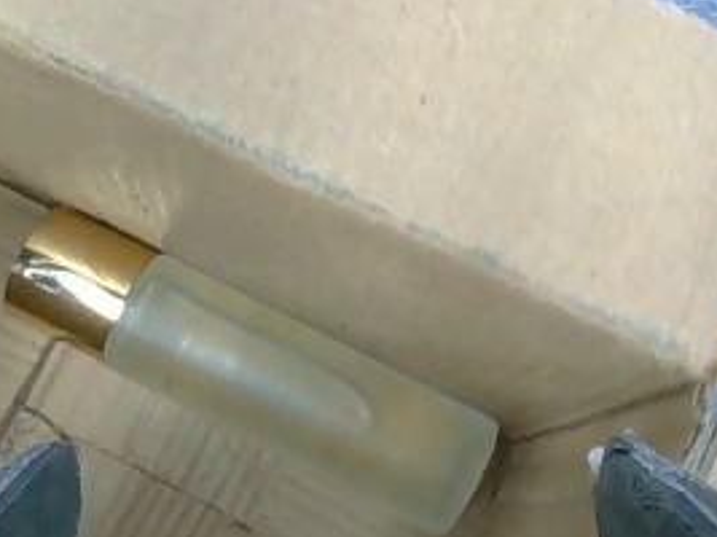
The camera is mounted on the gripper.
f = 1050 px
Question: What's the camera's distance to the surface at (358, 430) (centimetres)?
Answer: Its depth is about 32.9 cm.

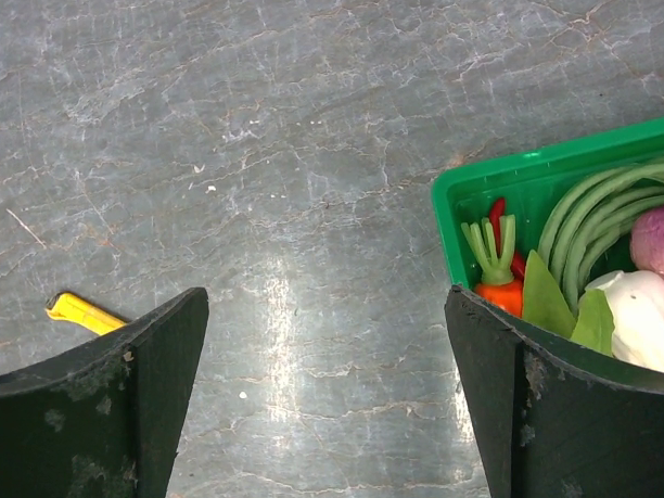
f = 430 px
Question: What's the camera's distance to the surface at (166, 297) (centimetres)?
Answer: Its depth is about 42.7 cm.

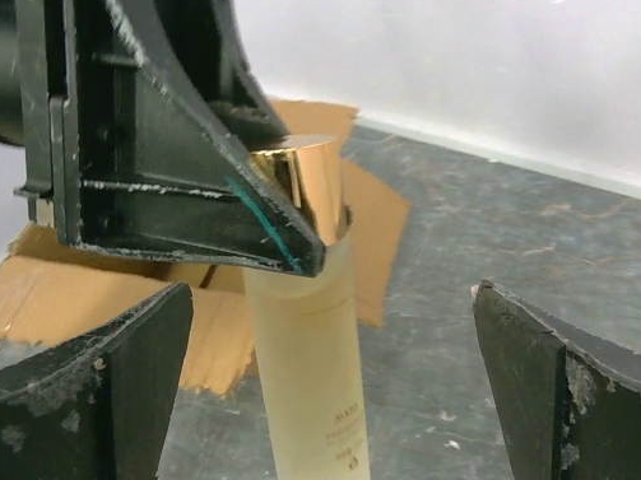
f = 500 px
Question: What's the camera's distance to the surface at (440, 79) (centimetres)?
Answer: Its depth is about 62.6 cm.

